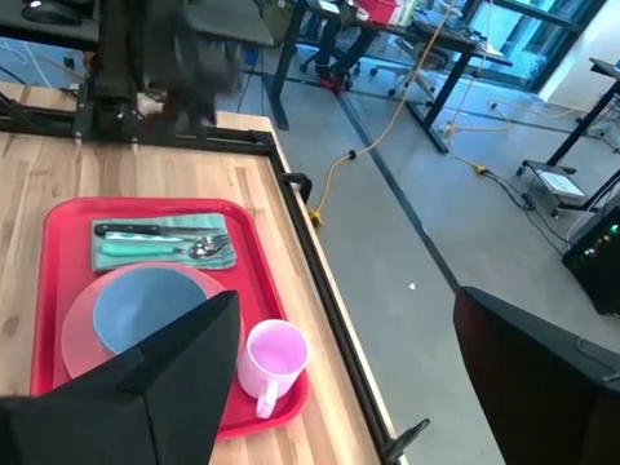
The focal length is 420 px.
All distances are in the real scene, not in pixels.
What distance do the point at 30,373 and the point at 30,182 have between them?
369mm

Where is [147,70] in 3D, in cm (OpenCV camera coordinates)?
(-16.1, -16.1, 41.4)

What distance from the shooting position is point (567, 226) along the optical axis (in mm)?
3136

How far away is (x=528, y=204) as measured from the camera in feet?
10.552

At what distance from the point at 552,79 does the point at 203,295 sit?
5.919m

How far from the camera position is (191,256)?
722mm

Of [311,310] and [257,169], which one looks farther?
[257,169]

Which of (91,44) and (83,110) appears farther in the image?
(91,44)

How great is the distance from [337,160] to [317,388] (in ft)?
7.572

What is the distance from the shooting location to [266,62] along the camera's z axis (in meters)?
3.520

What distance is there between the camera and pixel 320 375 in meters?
0.651

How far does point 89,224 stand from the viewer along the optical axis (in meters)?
0.707

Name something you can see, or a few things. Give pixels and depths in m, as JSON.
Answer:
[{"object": "mug", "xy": [274, 355], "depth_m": 0.600}]

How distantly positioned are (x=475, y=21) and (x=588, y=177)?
206.1 centimetres

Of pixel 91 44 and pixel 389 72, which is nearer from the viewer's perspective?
pixel 91 44

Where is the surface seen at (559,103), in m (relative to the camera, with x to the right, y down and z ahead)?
(3.221, -1.656, 5.404)

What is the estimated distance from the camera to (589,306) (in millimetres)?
2525

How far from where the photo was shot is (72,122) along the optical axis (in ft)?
2.816
